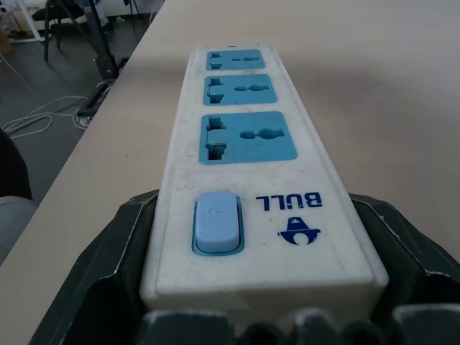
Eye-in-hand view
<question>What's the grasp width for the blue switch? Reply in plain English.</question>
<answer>The real-world width of the blue switch is close to 12 mm.</answer>
